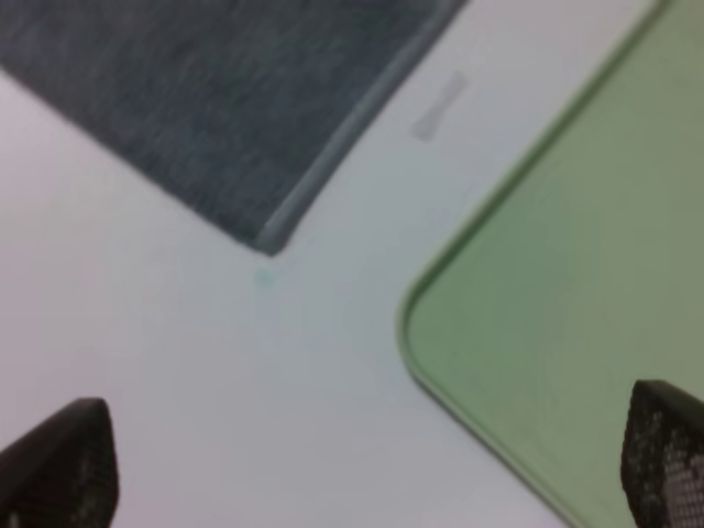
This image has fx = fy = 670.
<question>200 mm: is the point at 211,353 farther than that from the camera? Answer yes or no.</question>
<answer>Yes.</answer>
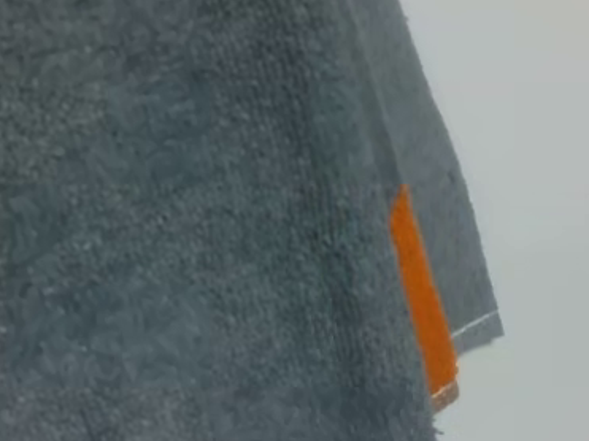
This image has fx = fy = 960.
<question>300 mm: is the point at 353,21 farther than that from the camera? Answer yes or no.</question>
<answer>No.</answer>
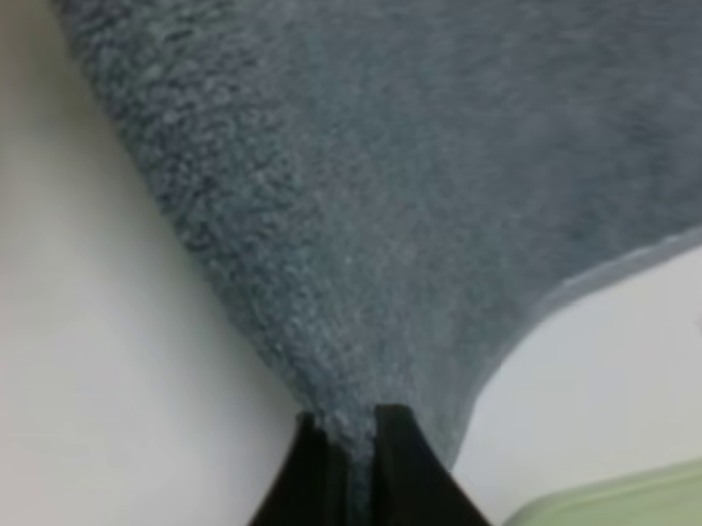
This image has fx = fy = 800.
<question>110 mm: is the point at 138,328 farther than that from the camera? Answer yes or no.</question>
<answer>Yes.</answer>
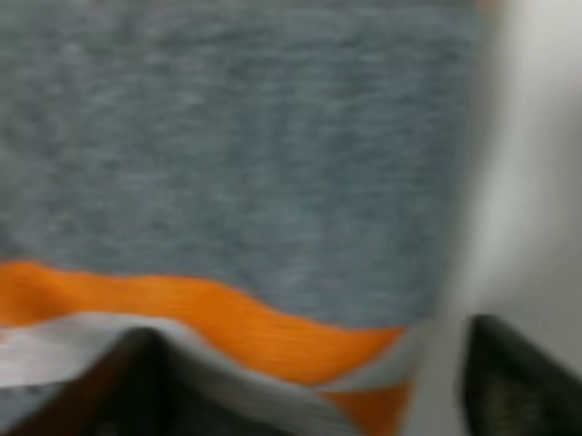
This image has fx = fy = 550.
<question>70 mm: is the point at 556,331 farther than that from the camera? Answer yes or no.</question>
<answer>Yes.</answer>
